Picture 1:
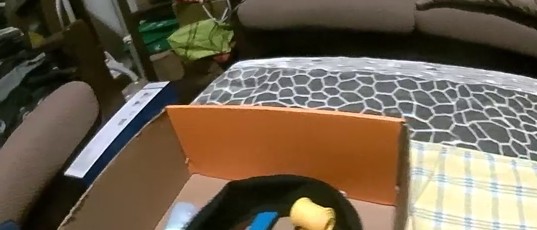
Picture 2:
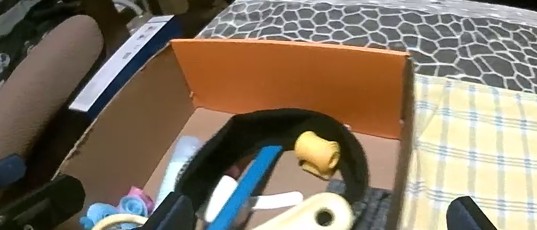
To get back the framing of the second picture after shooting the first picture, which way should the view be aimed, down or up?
down
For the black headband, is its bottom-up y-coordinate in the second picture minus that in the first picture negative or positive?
positive
